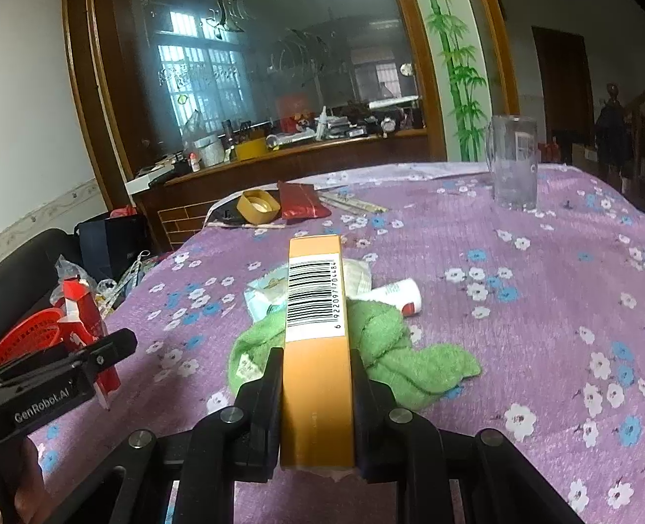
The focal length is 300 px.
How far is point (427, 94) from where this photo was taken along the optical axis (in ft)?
2.41

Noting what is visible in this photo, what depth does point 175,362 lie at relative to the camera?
25.7 centimetres

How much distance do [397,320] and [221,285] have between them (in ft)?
0.88

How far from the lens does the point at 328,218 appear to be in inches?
19.91

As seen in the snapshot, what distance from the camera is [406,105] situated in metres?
0.81

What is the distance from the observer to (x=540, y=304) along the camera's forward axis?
0.23m

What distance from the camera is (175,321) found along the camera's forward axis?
0.32 m

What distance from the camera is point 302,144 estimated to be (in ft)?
2.88

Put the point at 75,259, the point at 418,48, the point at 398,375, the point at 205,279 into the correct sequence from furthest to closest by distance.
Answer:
the point at 75,259 → the point at 418,48 → the point at 205,279 → the point at 398,375

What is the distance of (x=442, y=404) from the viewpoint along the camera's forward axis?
0.17m

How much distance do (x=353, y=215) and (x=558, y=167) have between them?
518 mm

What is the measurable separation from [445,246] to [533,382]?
21.9cm

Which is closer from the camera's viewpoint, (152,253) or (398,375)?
(398,375)

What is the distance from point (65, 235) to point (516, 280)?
5.044 ft

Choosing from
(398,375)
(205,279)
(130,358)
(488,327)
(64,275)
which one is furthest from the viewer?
(64,275)

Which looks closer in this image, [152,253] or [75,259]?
[75,259]

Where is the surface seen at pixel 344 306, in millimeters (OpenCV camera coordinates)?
(8, 17, 114)

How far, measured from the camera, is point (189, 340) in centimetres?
28.5

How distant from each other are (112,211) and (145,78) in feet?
2.22

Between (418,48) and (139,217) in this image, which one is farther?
(139,217)

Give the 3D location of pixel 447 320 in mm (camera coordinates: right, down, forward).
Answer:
(109, 50, 245)

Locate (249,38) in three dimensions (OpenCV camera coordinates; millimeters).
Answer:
(-255, -826, 864)

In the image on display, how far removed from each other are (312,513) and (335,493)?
0.02 metres
